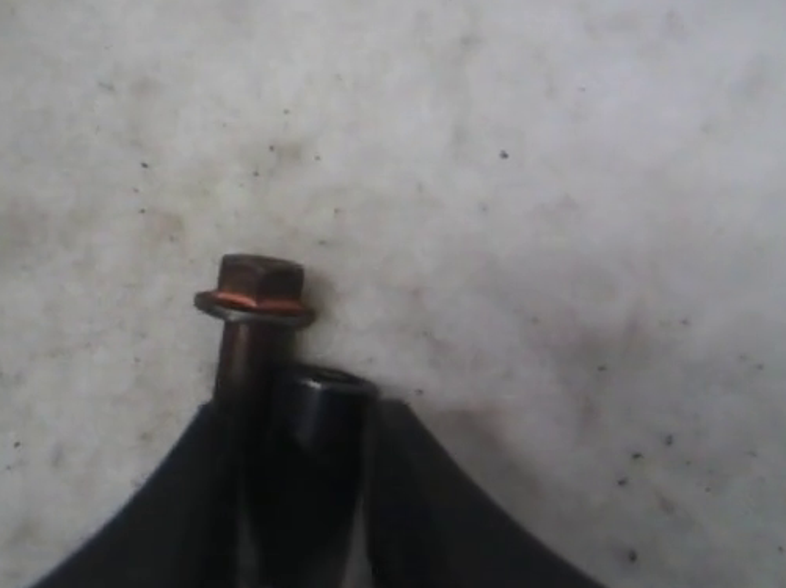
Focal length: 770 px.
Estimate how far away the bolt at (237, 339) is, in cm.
12.3
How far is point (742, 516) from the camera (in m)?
0.124
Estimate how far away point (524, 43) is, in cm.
13.1
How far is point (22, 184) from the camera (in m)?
0.139
